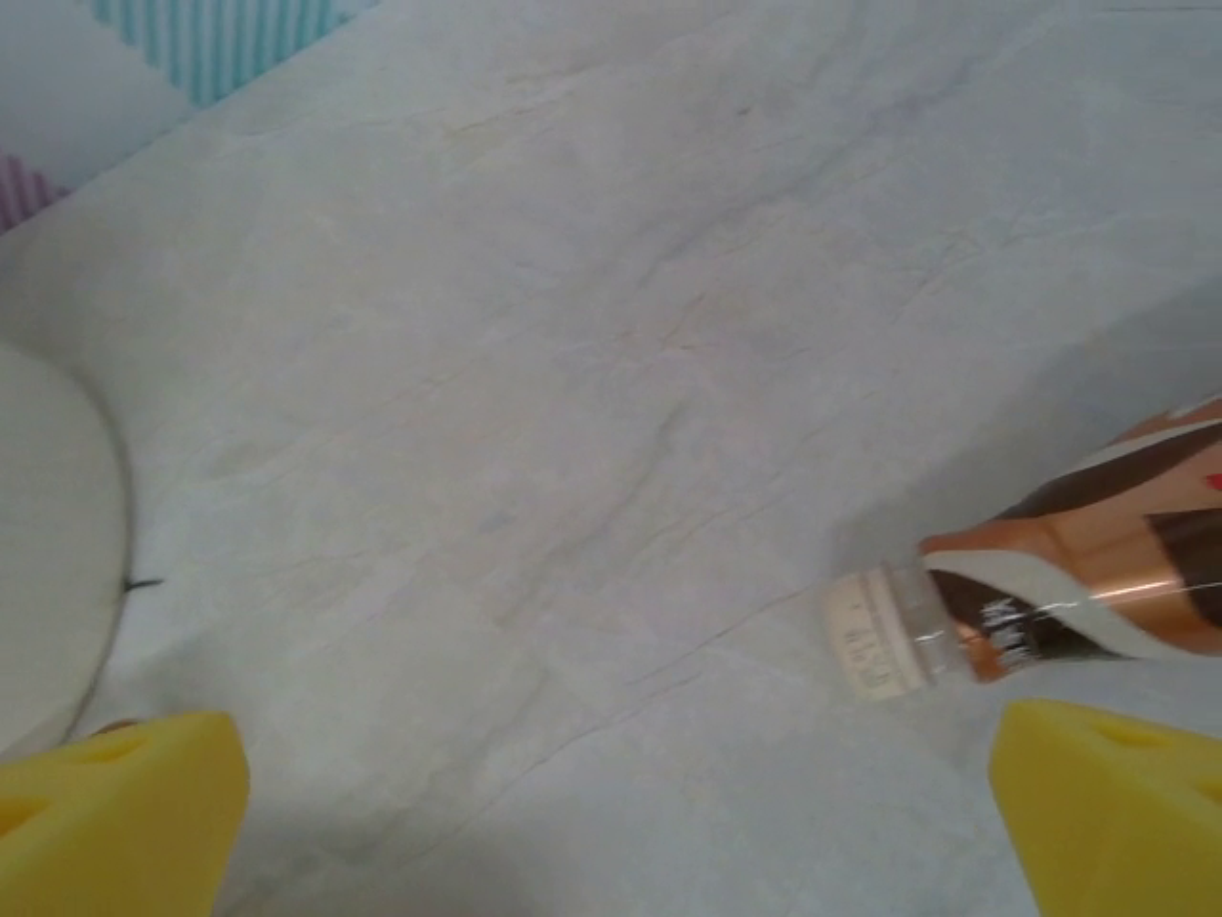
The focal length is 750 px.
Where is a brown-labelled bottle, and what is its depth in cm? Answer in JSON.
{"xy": [1100, 568], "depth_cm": 16.3}
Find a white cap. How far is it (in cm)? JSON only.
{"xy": [871, 640], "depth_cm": 18.6}
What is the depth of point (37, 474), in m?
0.297
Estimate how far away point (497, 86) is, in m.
0.305
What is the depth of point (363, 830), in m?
0.241
